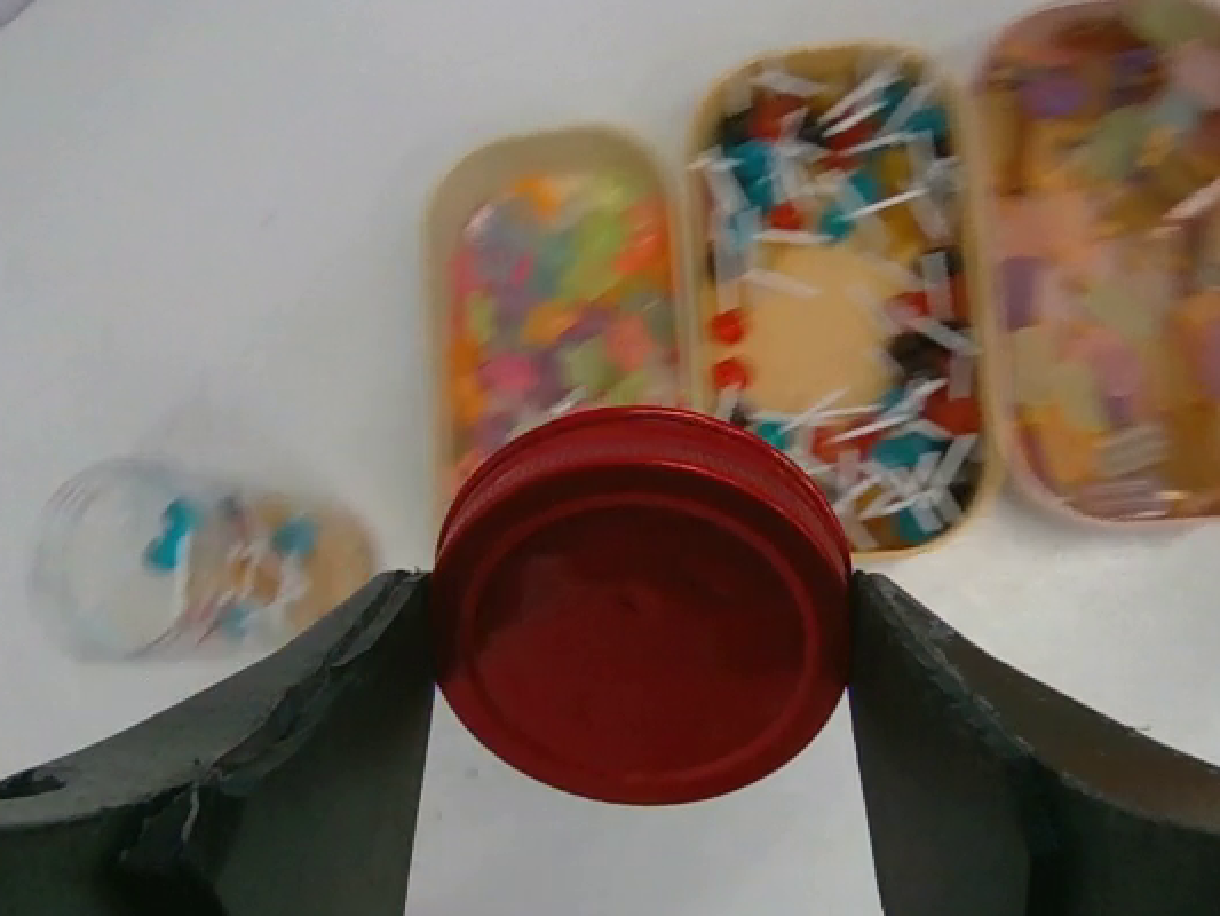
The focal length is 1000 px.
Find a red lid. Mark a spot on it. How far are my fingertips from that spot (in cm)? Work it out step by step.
Where the fingertips would meet: pixel (646, 595), depth ~ 14.9 cm
Red lid: pixel (639, 564), depth ~ 13.2 cm
Forward = object depth - fingertip depth = 13.2 - 14.9 = -1.7 cm
Right of the fingertips ~ -0.1 cm
Down from the fingertips ~ -0.6 cm
Total distance = sqrt(forward**2 + right**2 + down**2) = sqrt((-1.7)**2 + (-0.1)**2 + (-0.6)**2) = 1.8 cm
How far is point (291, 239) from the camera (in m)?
0.442
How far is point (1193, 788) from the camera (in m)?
0.071
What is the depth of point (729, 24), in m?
0.421
